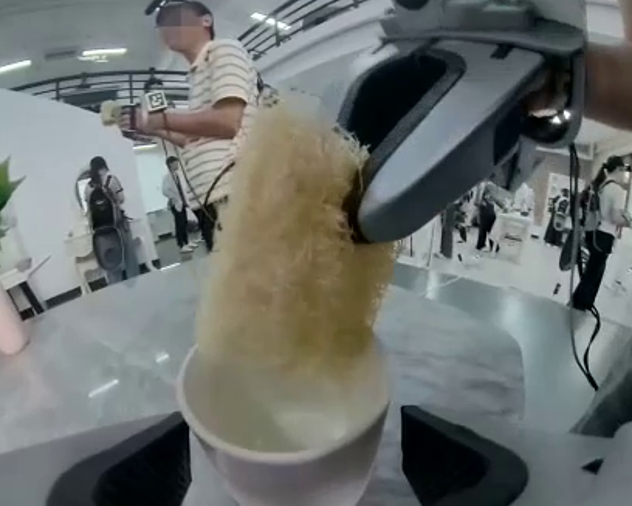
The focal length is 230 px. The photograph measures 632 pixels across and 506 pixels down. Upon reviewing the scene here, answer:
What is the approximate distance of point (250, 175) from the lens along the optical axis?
0.075 meters

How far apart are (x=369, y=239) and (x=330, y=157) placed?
0.034 m

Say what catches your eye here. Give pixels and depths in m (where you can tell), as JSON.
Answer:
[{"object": "loofah scrubber", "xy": [290, 262], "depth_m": 0.081}, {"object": "cup", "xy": [284, 457]}]

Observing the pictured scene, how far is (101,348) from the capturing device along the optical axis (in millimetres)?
207

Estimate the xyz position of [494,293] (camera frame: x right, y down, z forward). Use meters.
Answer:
(1.921, 0.355, 2.166)

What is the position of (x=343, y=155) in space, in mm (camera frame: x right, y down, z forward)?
(10, -35, 84)

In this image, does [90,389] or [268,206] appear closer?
[268,206]

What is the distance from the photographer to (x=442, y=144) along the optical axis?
80 mm

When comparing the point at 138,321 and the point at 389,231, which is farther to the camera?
the point at 138,321

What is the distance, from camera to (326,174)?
80 mm

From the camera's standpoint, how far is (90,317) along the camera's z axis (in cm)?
27.8

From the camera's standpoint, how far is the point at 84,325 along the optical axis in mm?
254

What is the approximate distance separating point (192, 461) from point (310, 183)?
0.176 metres

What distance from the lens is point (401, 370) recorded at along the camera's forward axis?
18.6 cm

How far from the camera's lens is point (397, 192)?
0.276 feet

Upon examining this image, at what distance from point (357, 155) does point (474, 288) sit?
109.79 inches

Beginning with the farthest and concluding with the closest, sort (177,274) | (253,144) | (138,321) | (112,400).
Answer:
(177,274) > (138,321) > (112,400) > (253,144)

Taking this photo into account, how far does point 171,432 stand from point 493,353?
0.280 metres
